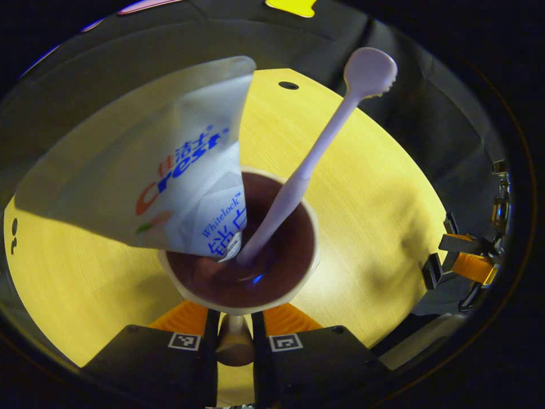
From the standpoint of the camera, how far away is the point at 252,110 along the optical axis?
313 millimetres

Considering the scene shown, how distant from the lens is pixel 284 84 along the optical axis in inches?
15.23

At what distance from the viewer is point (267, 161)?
270 mm

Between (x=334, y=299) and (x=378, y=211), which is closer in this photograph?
(x=334, y=299)

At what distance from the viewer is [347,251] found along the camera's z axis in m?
0.236

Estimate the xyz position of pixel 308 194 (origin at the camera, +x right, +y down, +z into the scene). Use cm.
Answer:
(5.3, -1.6, 26.0)

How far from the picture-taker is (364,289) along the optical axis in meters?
0.219

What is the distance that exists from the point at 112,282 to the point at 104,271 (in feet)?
0.074

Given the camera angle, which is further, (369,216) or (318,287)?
(369,216)

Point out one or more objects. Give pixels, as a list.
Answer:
- cup (235, 271)
- toothpaste (159, 170)

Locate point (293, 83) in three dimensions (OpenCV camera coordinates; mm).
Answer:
(80, -379, 399)

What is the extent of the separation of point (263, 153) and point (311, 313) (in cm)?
27.1

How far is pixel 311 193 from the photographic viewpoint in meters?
0.261

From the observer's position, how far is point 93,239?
16.1cm

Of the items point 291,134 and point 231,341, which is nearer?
point 231,341

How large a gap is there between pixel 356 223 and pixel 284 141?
0.189 metres

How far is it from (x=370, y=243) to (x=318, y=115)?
0.305 m

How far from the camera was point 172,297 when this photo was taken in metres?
0.166
